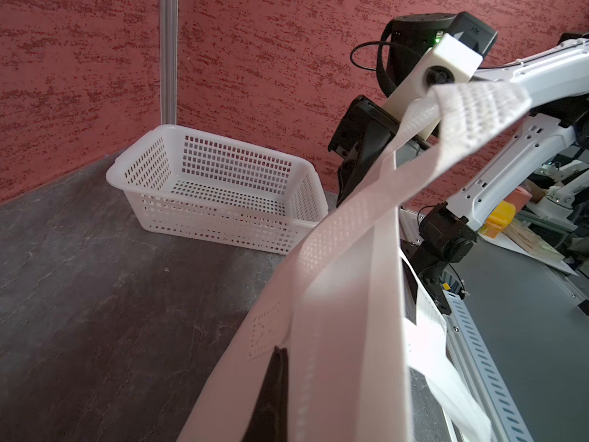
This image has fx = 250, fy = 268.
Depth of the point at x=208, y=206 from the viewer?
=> Around 37.1 cm.
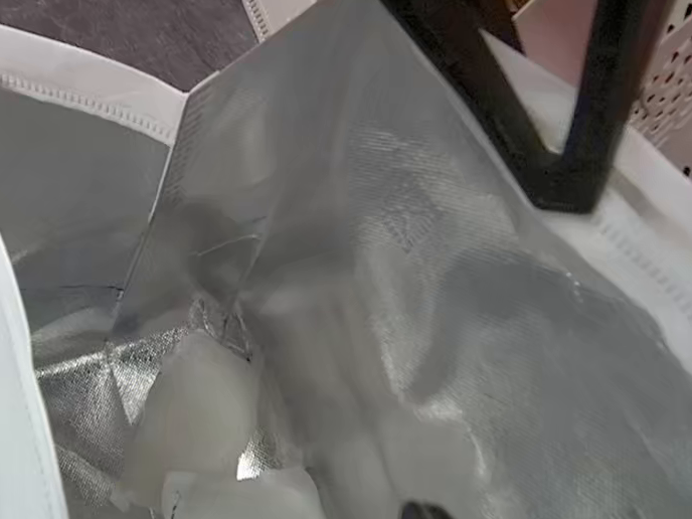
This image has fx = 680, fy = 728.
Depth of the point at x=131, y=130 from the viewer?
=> Around 22.5 cm.
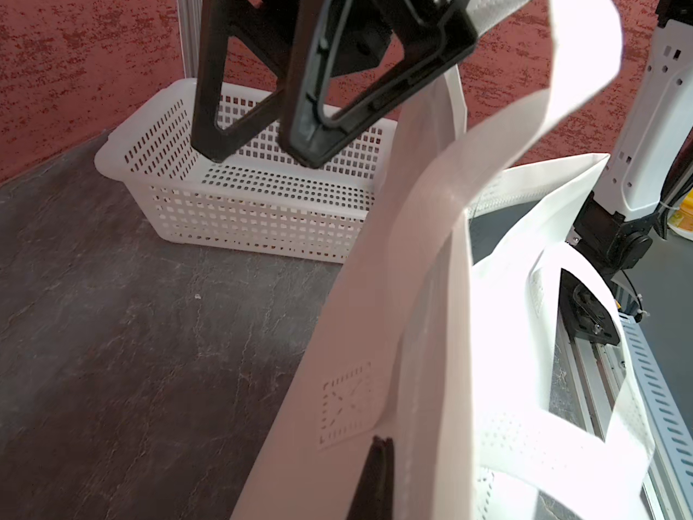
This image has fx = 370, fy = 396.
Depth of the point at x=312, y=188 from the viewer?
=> Around 59.0 cm.
